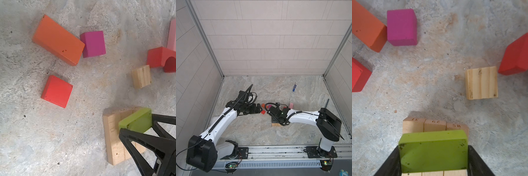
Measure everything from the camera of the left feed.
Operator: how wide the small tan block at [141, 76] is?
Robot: 1.3 inches
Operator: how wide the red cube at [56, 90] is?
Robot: 1.3 inches
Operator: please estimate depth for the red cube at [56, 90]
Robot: 8.1 inches
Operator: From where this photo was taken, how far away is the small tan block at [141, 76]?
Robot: 10.8 inches
